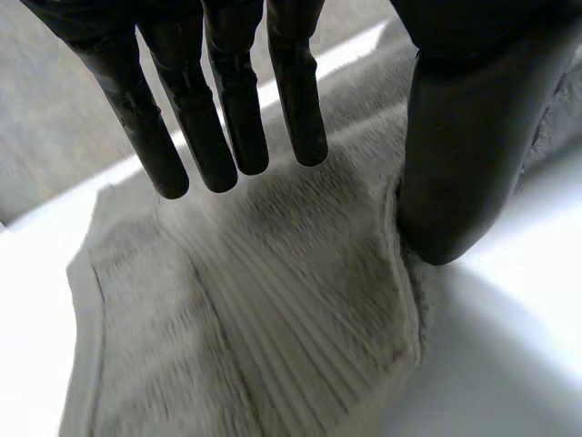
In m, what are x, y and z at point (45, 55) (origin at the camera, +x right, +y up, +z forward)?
(-0.375, 0.254, 0.540)

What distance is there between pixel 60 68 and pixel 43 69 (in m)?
0.024

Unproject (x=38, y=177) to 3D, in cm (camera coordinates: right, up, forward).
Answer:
(-42.8, 7.5, 59.8)

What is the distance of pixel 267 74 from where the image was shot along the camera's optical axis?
64.8cm

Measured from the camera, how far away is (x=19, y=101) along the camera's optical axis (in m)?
0.551

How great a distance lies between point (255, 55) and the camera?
628mm

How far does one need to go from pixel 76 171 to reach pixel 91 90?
140 mm

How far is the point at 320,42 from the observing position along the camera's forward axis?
0.654m

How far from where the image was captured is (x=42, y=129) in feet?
1.885

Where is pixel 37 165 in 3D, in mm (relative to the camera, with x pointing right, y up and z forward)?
(-425, 94, 591)

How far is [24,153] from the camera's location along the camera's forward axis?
0.579 m

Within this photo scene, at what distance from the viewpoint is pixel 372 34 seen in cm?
64.2

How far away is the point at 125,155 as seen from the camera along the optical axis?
0.626 meters

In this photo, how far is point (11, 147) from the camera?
1.872 feet
